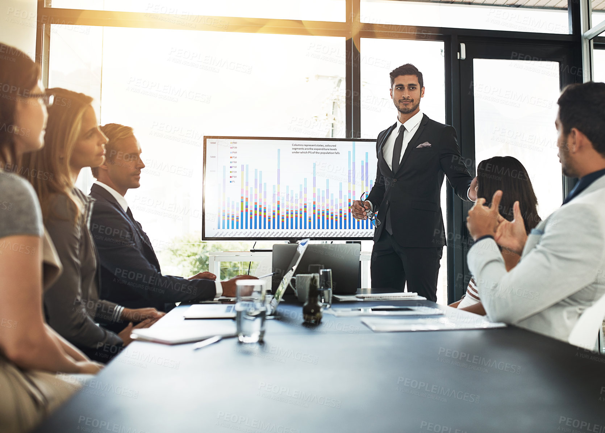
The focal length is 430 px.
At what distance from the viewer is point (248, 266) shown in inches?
127

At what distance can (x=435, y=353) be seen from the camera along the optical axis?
34.3 inches

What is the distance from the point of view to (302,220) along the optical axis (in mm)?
3133

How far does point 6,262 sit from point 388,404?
73 cm

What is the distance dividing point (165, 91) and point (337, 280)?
2.20 metres

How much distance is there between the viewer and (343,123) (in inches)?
132

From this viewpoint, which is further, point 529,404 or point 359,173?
point 359,173

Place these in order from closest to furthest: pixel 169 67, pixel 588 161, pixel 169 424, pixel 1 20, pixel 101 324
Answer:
pixel 169 424
pixel 588 161
pixel 101 324
pixel 1 20
pixel 169 67

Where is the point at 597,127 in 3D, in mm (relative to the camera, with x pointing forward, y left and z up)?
(1339, -922, 278)

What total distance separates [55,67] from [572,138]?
3403 mm

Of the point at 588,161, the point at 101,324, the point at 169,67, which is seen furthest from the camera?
the point at 169,67

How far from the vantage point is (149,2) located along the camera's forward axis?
10.7 ft

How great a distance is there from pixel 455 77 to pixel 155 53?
7.72ft

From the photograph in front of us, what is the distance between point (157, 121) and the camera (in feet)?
10.6

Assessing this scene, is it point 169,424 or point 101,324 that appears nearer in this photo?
point 169,424

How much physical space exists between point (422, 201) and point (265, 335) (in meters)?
1.98

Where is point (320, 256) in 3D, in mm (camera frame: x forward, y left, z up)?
(1895, -81, -175)

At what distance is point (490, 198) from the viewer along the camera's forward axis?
77.7 inches

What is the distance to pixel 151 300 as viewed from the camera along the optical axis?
1.81 m

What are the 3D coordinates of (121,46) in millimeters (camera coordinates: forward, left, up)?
(3260, 1373, 1296)

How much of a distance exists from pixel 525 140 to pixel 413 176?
138cm

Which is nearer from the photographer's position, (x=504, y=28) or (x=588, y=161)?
(x=588, y=161)

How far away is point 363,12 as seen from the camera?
3.41 metres
